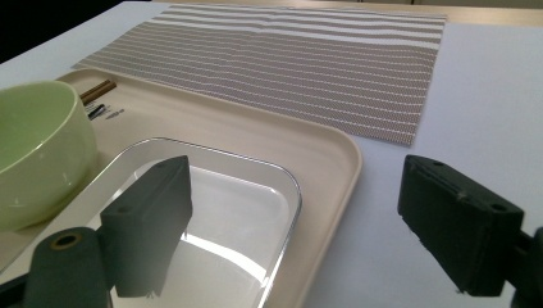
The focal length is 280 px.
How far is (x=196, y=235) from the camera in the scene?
182 millimetres

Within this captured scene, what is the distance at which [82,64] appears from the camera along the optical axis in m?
0.395

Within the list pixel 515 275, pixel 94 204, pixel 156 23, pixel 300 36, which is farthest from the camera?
pixel 156 23

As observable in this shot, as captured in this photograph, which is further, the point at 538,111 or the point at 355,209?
the point at 538,111

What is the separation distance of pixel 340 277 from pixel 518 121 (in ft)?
0.605

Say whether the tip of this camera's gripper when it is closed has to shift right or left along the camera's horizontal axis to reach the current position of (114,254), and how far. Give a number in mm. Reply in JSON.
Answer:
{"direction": "left", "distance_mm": 46}

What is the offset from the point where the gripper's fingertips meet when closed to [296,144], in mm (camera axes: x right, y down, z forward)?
(11, -14, 112)

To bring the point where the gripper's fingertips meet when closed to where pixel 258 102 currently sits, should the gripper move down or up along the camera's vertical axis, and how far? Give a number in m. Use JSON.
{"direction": "up", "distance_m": 0.057}

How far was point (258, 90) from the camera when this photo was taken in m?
0.288

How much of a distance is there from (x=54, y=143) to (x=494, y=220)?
8.63 inches

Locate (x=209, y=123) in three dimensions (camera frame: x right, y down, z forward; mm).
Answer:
(-57, -27, 258)

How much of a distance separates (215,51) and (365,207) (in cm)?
27.9

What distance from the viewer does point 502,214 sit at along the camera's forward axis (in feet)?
0.205

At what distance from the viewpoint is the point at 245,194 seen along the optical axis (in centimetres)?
19.9

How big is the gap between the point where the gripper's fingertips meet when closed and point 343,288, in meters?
0.082

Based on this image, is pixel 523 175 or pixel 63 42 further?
pixel 63 42

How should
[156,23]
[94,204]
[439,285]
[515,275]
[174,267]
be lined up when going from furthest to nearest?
[156,23], [94,204], [174,267], [439,285], [515,275]

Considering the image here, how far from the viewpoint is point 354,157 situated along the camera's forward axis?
19.9 cm

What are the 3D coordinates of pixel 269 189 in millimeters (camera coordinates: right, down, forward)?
(-1, 25, 199)

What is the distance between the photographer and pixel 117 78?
0.332 metres

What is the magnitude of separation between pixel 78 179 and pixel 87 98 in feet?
0.497

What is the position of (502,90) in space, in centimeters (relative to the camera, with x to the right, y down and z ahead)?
(19.7, -5.4, 23.5)

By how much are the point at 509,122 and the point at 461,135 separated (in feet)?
0.125

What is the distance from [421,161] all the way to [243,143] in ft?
0.528

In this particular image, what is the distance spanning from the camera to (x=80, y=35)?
1.586ft

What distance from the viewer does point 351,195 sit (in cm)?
18.8

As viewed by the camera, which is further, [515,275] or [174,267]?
[174,267]
